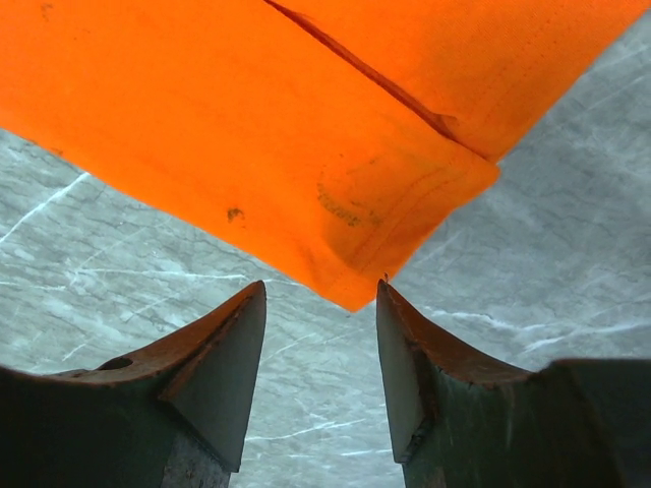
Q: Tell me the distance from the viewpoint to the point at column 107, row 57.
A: Around 14.5 centimetres
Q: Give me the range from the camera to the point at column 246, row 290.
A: Around 13.5 centimetres
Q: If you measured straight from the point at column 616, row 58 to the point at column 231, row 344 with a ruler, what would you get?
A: Around 15.8 centimetres
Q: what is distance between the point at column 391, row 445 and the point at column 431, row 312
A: Around 15.0 centimetres
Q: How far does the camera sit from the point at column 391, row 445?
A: Around 30.9 centimetres
